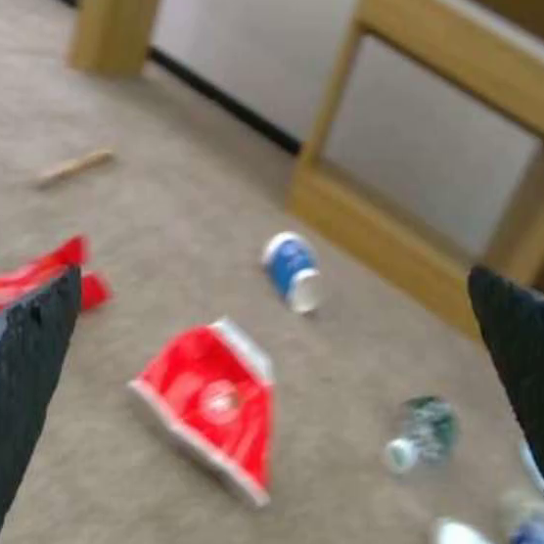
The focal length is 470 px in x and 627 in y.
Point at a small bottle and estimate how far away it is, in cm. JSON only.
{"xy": [431, 430], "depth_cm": 68.3}
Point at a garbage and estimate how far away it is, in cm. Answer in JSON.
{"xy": [206, 386], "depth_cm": 52.5}
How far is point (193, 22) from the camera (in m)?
1.908
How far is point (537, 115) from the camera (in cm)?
105.8
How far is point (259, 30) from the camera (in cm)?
183.7
